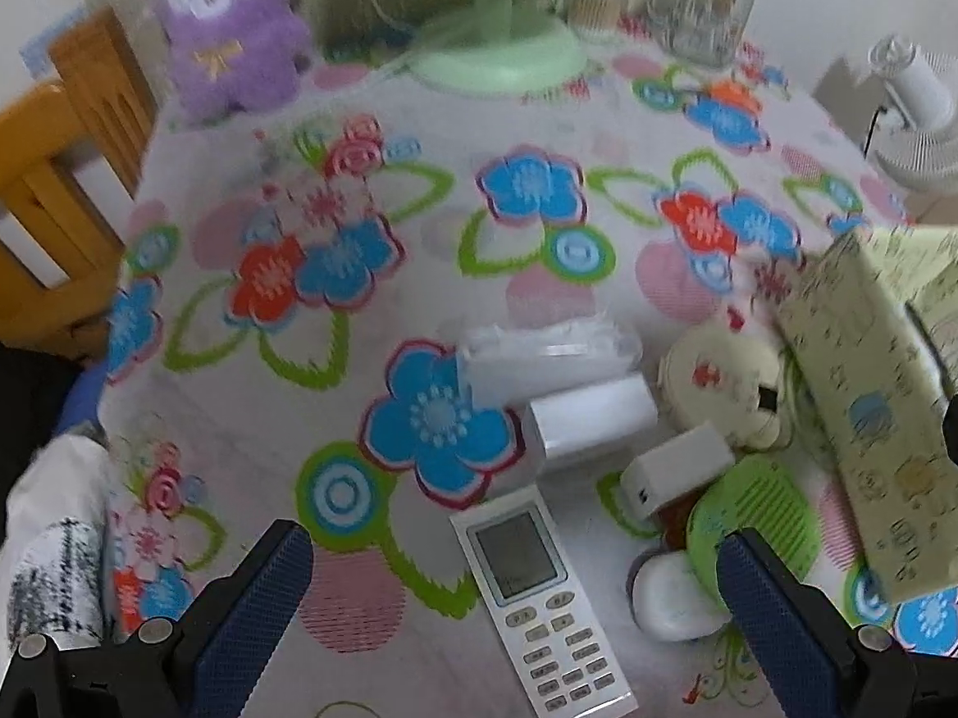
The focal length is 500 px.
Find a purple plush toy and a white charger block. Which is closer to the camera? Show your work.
Purple plush toy: at (236, 37), depth ≈ 30.0 cm
White charger block: at (578, 425), depth ≈ 22.2 cm
Comparison: 22.2 < 30.0
Closer: white charger block
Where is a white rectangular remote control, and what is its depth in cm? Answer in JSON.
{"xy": [550, 633], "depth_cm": 20.8}
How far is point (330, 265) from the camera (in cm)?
30.4
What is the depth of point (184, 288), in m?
0.292
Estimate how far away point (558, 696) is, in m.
0.194
